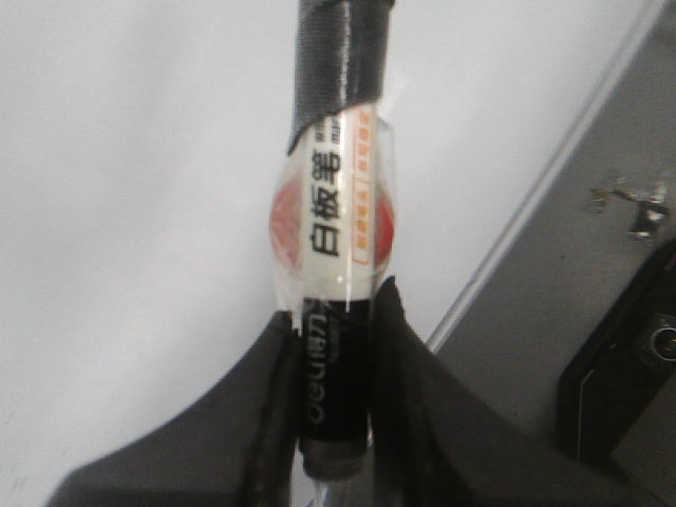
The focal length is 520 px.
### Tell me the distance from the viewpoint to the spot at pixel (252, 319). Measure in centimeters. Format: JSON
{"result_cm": 31.8}

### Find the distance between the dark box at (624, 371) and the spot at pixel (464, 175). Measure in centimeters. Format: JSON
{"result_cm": 69.2}

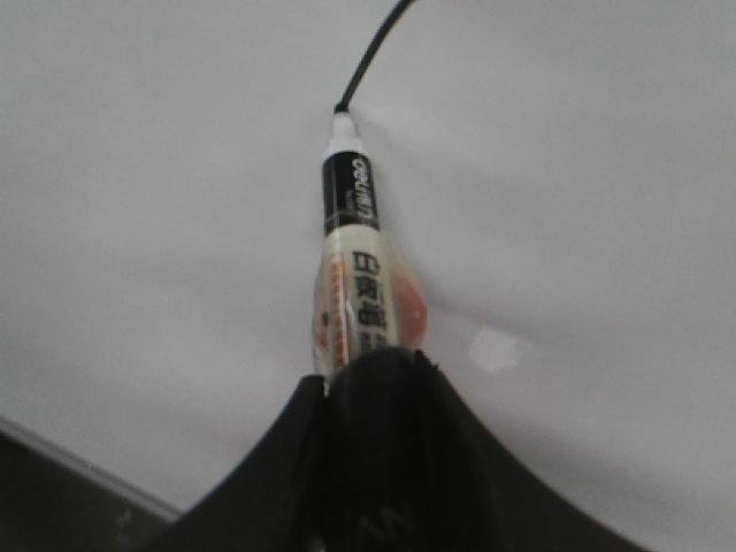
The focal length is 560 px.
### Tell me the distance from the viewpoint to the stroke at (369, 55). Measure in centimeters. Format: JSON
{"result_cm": 17.3}

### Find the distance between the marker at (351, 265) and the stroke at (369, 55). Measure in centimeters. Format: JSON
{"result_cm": 7.2}

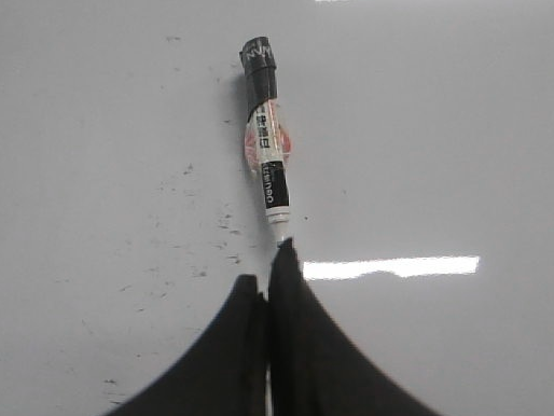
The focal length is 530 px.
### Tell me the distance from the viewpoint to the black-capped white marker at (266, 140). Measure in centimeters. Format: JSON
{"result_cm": 32.0}

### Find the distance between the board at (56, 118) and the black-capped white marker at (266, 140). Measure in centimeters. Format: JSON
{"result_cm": 14.1}

